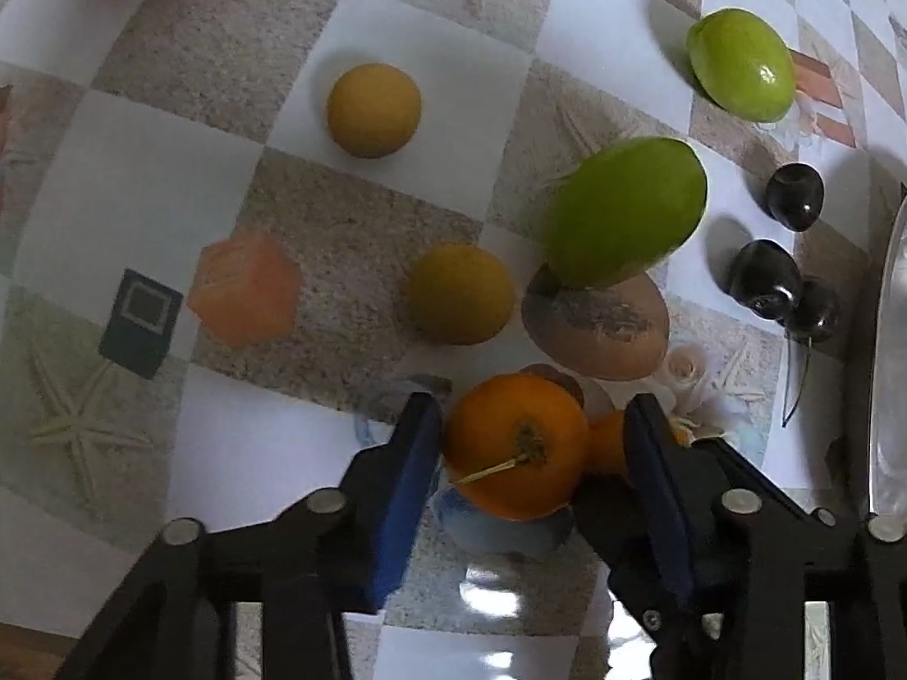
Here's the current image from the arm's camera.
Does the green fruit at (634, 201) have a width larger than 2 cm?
Yes.

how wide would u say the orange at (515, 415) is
3.4 cm.

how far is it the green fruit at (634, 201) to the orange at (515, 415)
6.1 cm.

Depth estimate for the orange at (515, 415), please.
11.2 cm.

